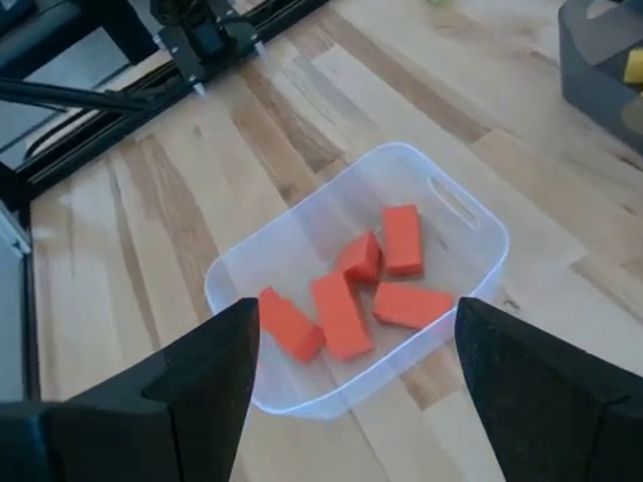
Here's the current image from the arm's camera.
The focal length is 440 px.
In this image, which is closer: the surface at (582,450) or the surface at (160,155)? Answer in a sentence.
The surface at (582,450) is nearer the lens.

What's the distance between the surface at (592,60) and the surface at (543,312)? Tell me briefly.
Just about 26.0 centimeters.

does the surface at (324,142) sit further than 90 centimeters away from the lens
No.

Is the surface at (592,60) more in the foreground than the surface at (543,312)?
No.

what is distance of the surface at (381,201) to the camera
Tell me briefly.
Depth: 40.0 centimeters.

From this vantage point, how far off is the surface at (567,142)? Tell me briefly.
38.6 centimeters.

